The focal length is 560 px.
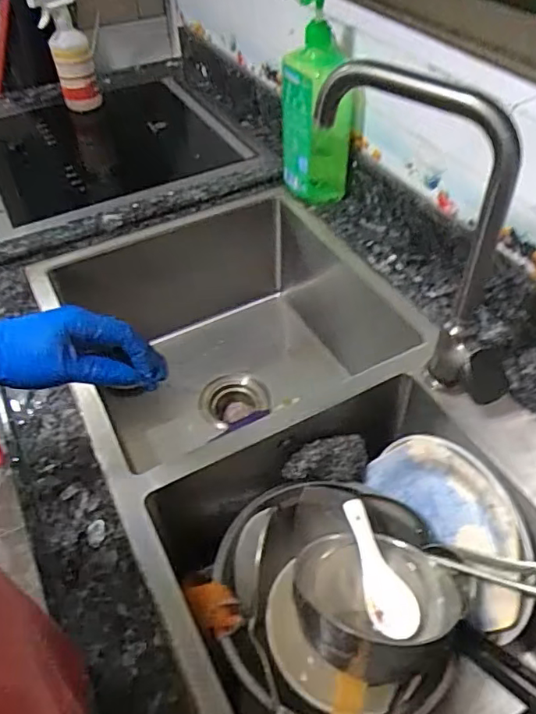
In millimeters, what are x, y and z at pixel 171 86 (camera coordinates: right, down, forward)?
(-203, -566, 1150)

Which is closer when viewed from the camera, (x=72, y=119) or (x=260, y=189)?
(x=260, y=189)

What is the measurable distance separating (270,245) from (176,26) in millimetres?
655

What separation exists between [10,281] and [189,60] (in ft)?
2.302

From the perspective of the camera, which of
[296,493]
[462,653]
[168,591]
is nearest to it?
[168,591]

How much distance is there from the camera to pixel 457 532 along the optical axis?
0.587 m

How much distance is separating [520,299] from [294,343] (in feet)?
1.268

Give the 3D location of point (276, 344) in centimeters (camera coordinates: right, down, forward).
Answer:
(1.4, -2.2, 93.1)

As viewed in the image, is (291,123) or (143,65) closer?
(291,123)

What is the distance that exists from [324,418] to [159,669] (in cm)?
28.4

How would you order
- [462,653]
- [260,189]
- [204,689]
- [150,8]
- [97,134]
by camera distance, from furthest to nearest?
[150,8] > [97,134] > [260,189] > [462,653] > [204,689]

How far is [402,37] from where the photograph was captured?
688mm

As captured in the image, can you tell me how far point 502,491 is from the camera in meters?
0.533

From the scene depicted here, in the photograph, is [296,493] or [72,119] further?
[72,119]

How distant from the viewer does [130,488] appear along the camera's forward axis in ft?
1.793

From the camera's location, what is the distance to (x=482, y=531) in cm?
56.8

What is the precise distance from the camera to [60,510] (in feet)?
1.743

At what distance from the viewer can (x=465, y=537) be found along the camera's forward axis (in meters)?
0.580

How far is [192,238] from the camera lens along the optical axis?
85.6 cm

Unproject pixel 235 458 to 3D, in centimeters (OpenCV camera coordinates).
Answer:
(-3.4, 10.7, 59.0)

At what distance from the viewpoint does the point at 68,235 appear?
2.585ft

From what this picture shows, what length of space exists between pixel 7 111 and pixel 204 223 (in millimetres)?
555

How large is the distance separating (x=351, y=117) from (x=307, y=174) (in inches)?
3.99
